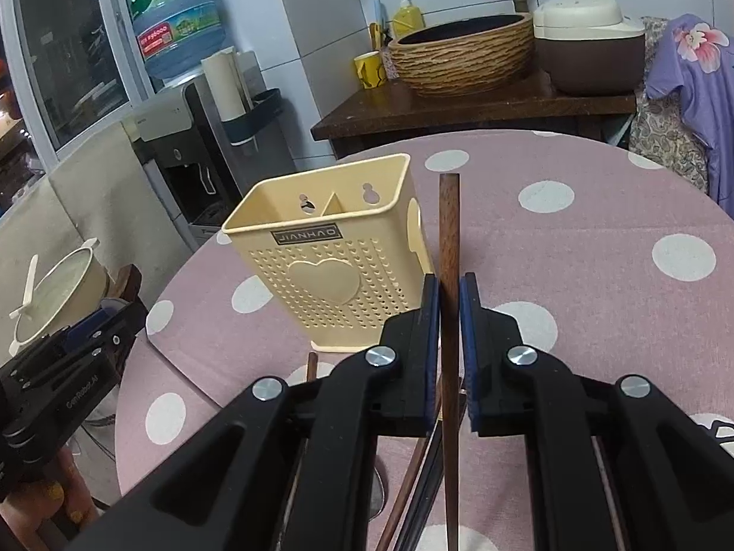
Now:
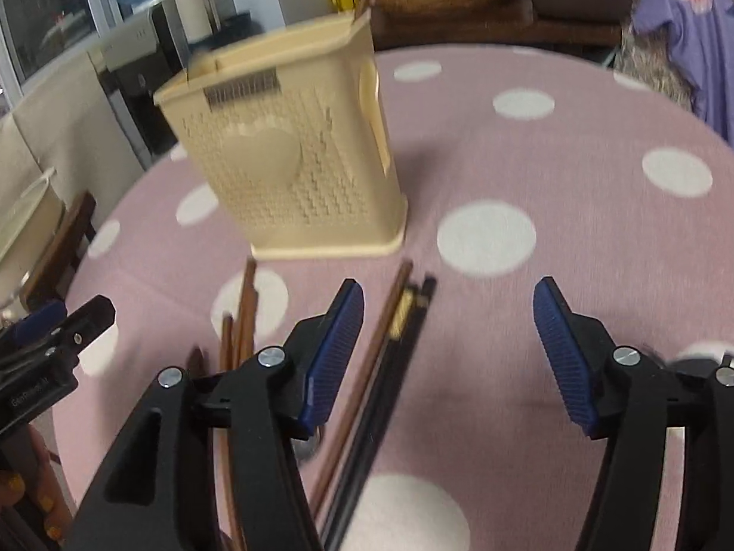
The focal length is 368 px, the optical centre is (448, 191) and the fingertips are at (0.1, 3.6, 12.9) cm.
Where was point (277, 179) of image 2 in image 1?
[338, 299]
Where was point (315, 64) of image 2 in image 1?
[370, 220]
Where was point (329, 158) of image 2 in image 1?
[383, 285]
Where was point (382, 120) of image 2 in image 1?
[423, 241]
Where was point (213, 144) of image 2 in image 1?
[280, 272]
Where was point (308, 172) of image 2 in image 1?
[365, 295]
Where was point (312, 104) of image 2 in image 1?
[369, 248]
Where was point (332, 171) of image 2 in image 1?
[386, 295]
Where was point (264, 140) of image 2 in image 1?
[326, 269]
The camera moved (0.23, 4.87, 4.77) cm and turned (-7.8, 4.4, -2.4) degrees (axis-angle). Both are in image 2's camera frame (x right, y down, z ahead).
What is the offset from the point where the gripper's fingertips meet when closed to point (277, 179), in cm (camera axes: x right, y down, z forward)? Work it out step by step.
Same point in image 1: (338, 299)
Lens distortion: too large to triangulate
Depth ~ 21.6 cm
Right of the camera ~ -10.9 cm
Down from the camera ~ -0.8 cm
Offset = (right, down, depth) - fingertips = (-10.9, -0.8, 21.6) - (0.1, 3.6, 12.9) = (-11.0, -4.4, 8.7) cm
Between the fingers? no
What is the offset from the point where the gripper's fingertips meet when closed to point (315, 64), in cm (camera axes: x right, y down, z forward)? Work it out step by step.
Same point in image 1: (370, 220)
Lens distortion: too large to triangulate
Depth ~ 16.4 cm
Right of the camera ~ -6.5 cm
Down from the camera ~ -6.2 cm
Offset = (right, down, depth) - fingertips = (-6.5, -6.2, 16.4) - (0.1, 3.6, 12.9) = (-6.6, -9.8, 3.5) cm
Between the fingers? no
